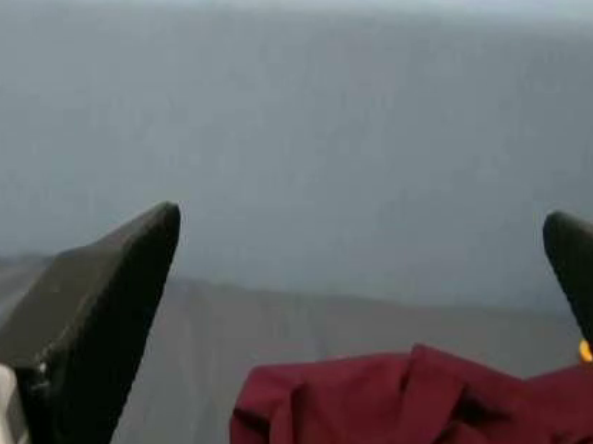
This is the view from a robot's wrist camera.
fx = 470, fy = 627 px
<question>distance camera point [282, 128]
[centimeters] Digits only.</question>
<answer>70.9</answer>
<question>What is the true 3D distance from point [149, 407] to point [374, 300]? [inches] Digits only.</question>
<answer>13.5</answer>
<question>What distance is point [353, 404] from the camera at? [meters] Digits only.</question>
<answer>0.438</answer>
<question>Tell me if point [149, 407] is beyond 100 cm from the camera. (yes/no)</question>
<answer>no</answer>
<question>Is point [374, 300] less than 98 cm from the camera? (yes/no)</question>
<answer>yes</answer>
